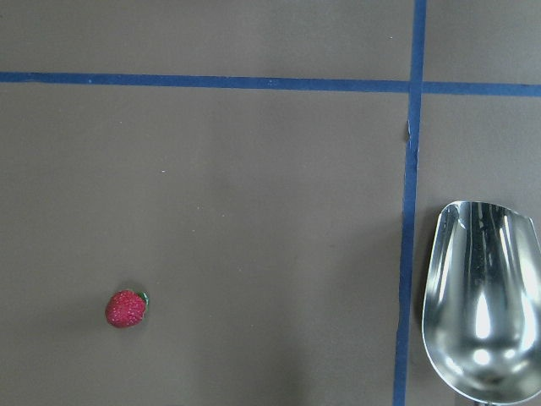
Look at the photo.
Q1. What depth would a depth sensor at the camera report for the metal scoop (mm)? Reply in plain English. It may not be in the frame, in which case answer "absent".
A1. The image puts the metal scoop at a depth of 304 millimetres.

